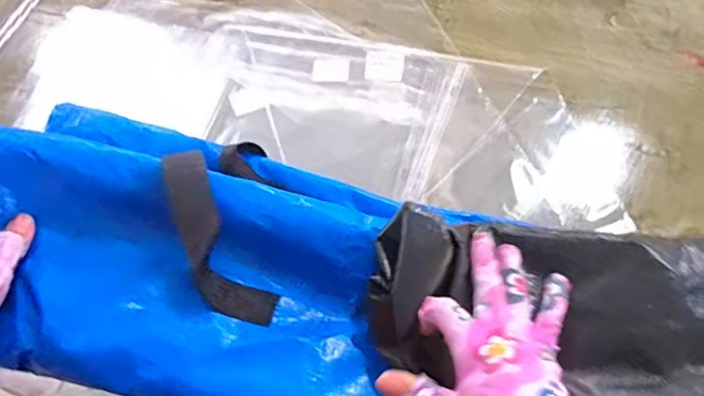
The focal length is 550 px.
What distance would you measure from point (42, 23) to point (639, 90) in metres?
0.70

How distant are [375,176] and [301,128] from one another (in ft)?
0.33

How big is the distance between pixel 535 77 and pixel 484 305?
28.5 centimetres

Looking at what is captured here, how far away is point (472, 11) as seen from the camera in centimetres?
66.3

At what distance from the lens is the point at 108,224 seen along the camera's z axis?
1.589ft

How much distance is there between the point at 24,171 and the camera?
481 millimetres

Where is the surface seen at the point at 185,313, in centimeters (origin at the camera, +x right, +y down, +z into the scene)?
(-12.9, 9.4, 46.2)

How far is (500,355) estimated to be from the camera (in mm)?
361

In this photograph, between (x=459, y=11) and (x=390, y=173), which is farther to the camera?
(x=459, y=11)

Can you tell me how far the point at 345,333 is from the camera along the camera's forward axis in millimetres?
467

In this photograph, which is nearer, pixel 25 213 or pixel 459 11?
pixel 25 213

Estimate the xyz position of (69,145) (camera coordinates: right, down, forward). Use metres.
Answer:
(-0.215, -0.038, 0.479)

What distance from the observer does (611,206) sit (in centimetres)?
51.3

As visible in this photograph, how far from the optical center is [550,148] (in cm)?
55.2

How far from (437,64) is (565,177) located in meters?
0.19

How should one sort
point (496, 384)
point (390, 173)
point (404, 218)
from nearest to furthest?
1. point (496, 384)
2. point (404, 218)
3. point (390, 173)

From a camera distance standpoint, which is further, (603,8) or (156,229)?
(603,8)

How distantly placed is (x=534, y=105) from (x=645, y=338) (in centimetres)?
27.6

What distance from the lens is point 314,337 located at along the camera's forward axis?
1.516ft

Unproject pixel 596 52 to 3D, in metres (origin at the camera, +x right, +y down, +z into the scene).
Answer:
(0.282, -0.168, 0.616)

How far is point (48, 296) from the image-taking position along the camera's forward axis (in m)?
0.48

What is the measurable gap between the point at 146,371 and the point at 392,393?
0.672 feet

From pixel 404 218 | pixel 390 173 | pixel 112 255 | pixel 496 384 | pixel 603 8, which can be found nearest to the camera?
pixel 496 384
